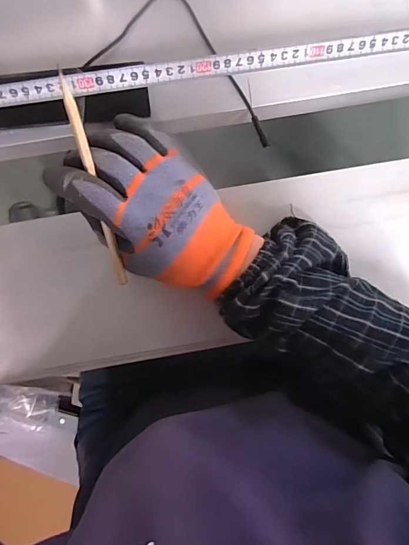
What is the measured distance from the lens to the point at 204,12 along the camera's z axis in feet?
1.211

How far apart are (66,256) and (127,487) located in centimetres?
21.1

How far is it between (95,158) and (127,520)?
0.801ft

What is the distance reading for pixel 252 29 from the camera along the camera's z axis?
0.377m

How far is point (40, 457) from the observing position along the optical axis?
3.007ft

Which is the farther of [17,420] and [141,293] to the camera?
[17,420]

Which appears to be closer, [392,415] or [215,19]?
[392,415]

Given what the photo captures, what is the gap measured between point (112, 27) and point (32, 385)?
810 millimetres

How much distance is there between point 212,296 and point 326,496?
0.531 ft

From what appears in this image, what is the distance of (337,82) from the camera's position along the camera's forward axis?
1.283 feet

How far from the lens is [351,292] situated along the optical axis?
0.326m

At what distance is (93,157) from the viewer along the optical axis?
291 mm

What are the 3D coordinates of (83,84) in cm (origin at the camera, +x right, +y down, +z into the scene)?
(-10.1, -15.6, 32.7)

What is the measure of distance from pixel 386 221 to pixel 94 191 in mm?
273

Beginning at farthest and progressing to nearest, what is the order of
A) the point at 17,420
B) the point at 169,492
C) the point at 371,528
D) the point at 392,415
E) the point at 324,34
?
the point at 17,420
the point at 324,34
the point at 392,415
the point at 169,492
the point at 371,528

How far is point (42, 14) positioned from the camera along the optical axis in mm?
353

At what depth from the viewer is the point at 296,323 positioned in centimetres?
31.0

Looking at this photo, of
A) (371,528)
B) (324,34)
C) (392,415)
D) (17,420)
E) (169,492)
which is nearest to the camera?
(371,528)

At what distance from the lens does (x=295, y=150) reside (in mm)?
942

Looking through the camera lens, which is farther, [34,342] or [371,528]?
[34,342]

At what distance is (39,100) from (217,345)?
26.8 centimetres

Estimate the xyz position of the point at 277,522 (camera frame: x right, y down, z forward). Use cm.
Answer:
(4.3, 14.9, 23.3)

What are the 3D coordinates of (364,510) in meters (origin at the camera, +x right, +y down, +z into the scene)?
(0.094, 0.141, 0.232)
